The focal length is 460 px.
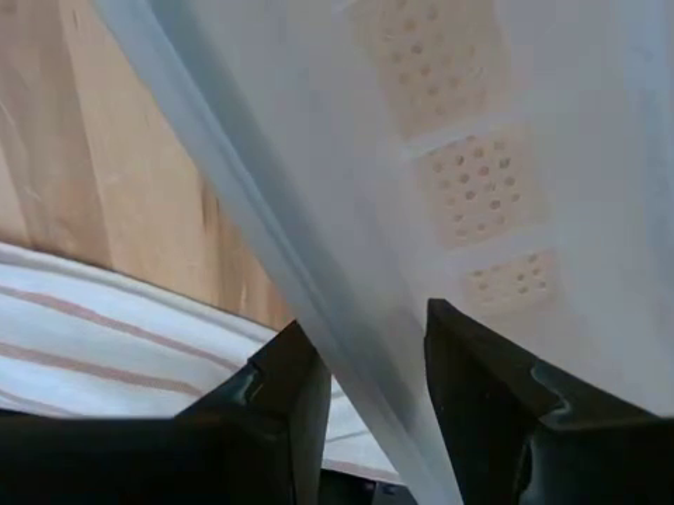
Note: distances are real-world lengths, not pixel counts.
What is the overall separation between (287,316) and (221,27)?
0.158 metres

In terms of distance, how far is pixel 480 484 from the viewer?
0.250ft

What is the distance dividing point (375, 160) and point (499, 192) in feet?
0.214

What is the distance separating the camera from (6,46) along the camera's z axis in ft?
0.661

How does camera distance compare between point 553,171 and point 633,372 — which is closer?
point 553,171

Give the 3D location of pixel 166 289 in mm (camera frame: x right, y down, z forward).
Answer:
(-101, 22, 270)

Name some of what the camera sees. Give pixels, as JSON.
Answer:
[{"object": "rack", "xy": [365, 366]}]

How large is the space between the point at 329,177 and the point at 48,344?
200 mm

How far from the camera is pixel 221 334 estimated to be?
28.3cm

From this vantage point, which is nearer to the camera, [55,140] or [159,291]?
[55,140]

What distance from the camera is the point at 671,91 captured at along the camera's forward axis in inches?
8.09

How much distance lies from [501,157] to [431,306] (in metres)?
0.151

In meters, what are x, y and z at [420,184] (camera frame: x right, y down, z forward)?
(0.043, -0.035, 0.238)

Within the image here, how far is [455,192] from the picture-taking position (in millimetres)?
238

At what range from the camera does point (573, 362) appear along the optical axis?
27.4 centimetres

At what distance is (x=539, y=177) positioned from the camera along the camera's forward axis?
0.230m

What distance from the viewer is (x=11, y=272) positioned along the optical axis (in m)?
0.261
